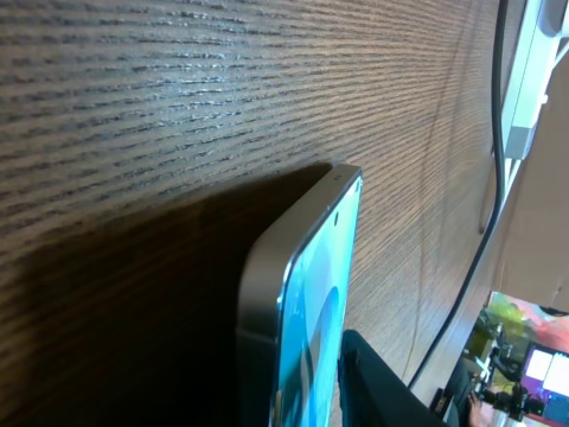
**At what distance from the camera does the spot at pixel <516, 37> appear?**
0.282m

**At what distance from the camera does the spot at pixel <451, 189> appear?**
0.245m

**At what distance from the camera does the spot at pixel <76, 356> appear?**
0.064m

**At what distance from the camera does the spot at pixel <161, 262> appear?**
0.073m

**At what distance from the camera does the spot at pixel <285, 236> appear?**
0.066m

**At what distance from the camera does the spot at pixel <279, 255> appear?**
0.061m

